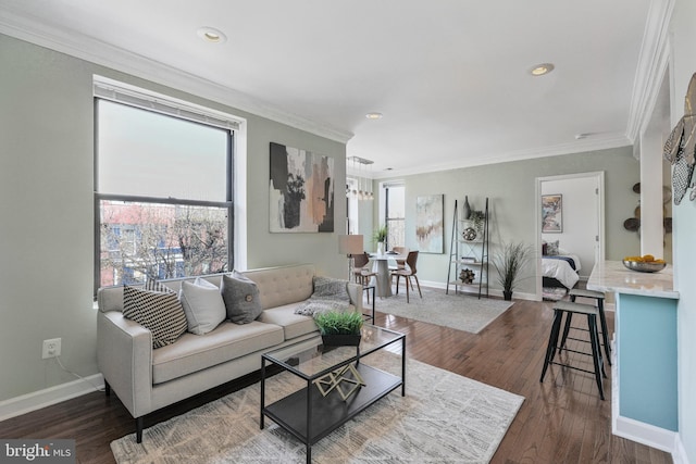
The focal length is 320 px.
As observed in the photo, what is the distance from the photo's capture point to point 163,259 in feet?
9.81

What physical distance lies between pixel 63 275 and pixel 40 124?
42.7 inches

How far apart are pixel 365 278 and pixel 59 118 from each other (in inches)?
174

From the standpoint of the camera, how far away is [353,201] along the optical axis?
723 cm

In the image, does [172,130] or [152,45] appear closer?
[152,45]

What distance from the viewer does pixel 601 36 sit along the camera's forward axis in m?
2.28

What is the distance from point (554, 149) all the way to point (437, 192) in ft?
7.05

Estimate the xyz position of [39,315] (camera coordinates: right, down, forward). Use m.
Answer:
(-2.16, 0.59, 2.23)

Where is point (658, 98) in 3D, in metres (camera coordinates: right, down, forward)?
(2.59, -1.12, 2.65)

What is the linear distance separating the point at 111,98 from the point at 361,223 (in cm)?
529

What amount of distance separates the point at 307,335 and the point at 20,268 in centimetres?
210

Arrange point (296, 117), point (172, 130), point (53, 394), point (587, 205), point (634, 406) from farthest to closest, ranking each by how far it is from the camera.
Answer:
point (587, 205) → point (296, 117) → point (172, 130) → point (53, 394) → point (634, 406)

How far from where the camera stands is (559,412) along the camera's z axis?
218 centimetres

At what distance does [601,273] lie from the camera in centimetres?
257

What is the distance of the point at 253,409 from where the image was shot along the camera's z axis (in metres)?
2.18

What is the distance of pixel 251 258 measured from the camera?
346cm

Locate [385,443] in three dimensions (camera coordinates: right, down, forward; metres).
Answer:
(0.22, 1.23, 1.84)

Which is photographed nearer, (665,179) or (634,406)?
(634,406)

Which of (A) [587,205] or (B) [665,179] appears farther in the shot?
(A) [587,205]

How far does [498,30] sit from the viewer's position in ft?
7.32

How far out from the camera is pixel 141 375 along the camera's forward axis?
1.82 metres

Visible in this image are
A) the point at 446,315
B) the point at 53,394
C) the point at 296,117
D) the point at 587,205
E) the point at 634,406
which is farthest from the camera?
the point at 587,205

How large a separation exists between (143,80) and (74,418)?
259cm
